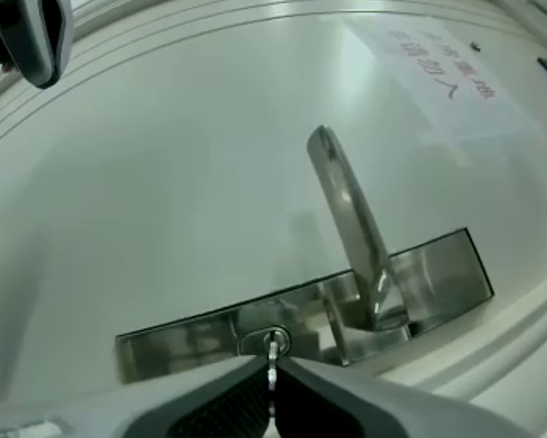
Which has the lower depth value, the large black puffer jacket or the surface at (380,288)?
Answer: I can't tell, because I don't see any large black puffer jacket.
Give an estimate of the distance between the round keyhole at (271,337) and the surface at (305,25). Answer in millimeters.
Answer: 454 millimetres
